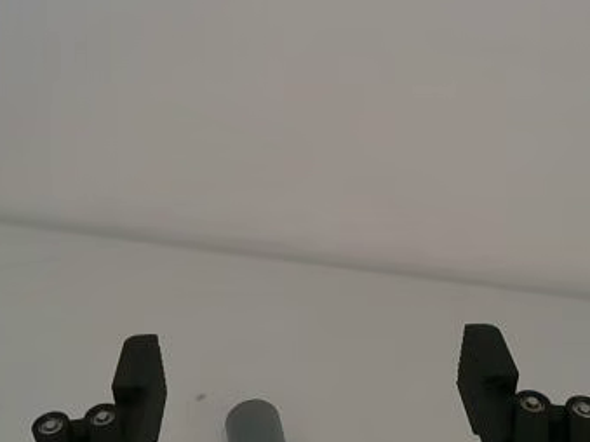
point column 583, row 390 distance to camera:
38.2 cm
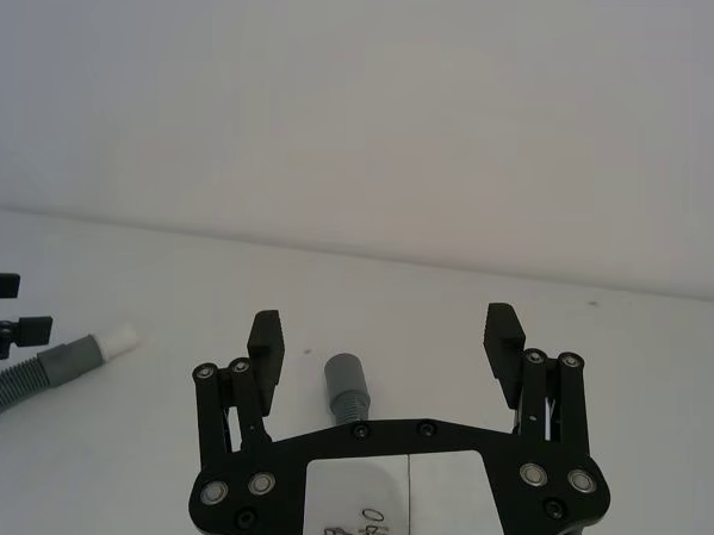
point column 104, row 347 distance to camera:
35.9 cm
